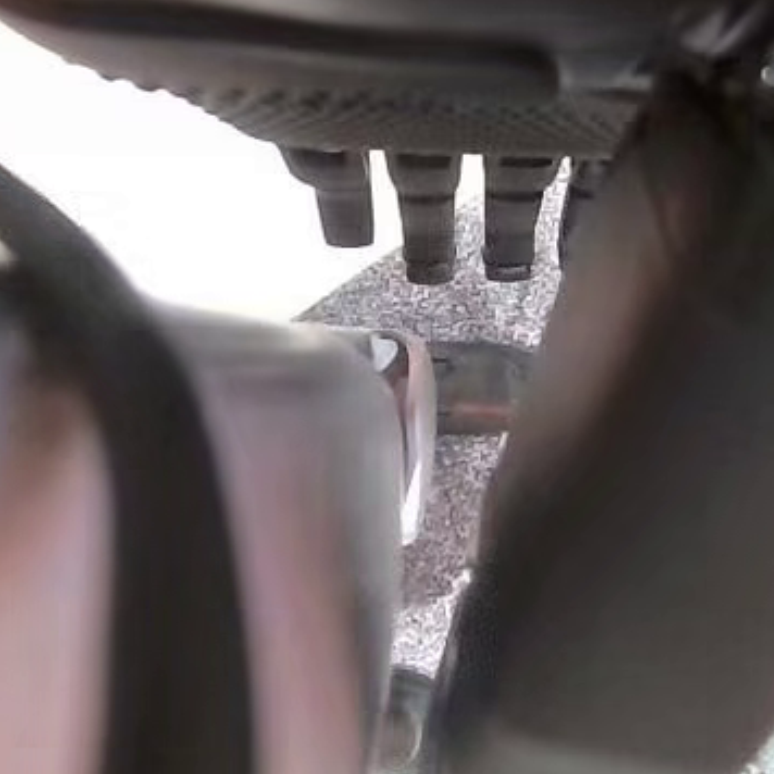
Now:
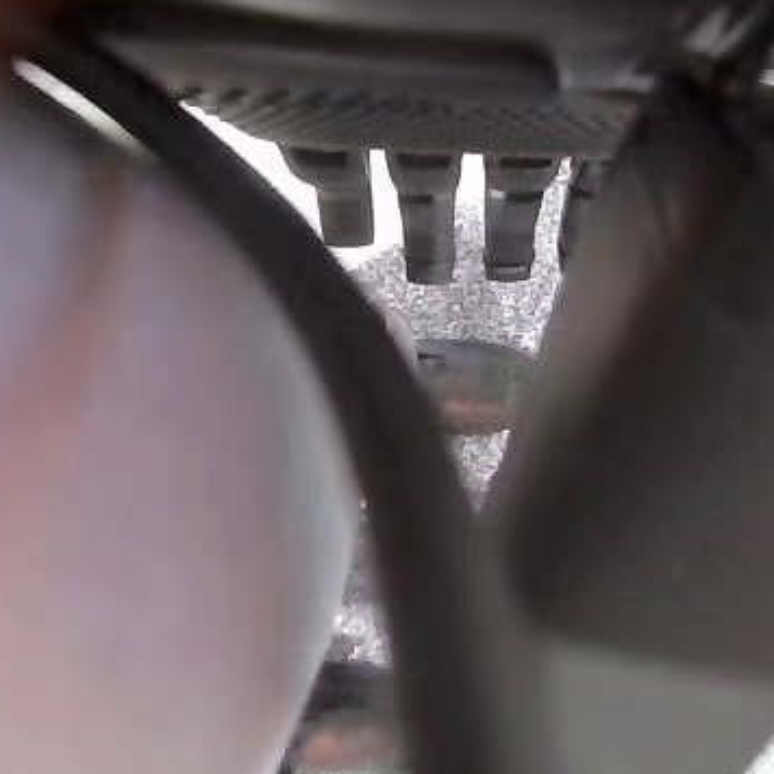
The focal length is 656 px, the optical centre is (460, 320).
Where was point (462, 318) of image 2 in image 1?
[467, 319]
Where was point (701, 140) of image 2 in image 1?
on the gripper
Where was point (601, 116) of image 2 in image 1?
on the gripper
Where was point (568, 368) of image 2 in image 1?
on the gripper
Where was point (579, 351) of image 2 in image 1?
on the gripper
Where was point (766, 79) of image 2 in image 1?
on the gripper
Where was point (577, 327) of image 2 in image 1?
on the gripper
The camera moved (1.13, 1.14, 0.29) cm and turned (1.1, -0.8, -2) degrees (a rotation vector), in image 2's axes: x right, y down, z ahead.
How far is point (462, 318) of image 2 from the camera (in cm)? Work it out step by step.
Same point in image 1: (467, 319)
Lens distortion: small
With the camera's turn undone = (467, 319) rotated by (-1.1, 0.8, 2) degrees = (476, 332)
Shift in x = 476 − 462 = 14 px
Pixels from centre = 476 − 460 = 16 px
Depth = (focal length × move right − pixels from centre × move ahead) / shift = (656 × 1.13 − 16 × 0.29) / 14 = (741.28 − 4.64) / 14 = 736.64 / 14 = 52.6 cm
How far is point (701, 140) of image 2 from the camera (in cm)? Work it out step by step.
Same point in image 1: it moves with the camera, so can't triangulate
Estimated depth ≈ 6.5 cm
